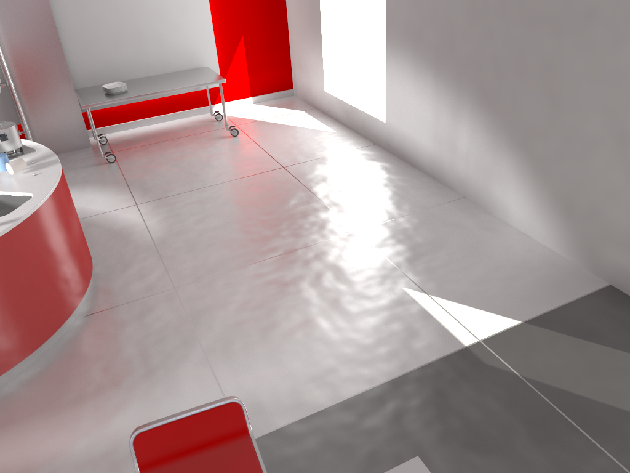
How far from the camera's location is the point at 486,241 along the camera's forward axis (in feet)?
13.8

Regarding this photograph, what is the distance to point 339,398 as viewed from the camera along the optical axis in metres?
2.97

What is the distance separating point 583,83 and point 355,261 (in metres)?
1.91

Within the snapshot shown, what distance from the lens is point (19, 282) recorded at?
313cm

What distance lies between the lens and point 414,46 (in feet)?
16.0

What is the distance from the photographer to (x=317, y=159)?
5737 mm

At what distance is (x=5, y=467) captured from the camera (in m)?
2.72

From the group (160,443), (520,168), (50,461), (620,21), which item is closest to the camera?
(160,443)

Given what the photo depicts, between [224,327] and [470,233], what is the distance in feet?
6.80

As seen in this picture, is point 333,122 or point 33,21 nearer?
point 33,21

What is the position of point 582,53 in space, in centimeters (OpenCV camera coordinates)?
(165, -113, 337)

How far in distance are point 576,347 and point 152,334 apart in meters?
2.59

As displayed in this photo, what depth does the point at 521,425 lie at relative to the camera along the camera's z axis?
274cm

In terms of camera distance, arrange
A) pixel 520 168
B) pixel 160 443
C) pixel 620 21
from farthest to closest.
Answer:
pixel 520 168
pixel 620 21
pixel 160 443

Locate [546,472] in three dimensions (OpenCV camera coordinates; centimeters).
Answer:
(107, 109, 252)

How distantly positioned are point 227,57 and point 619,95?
5069mm

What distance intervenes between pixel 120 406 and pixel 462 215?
299 centimetres

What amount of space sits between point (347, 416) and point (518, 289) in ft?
5.14

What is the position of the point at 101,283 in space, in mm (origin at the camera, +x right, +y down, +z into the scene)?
(-1579, 349, 4041)

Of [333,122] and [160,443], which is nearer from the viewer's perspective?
[160,443]

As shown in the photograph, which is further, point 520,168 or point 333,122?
point 333,122

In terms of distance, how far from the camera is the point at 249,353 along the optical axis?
331 centimetres

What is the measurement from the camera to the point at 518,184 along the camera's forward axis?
165 inches
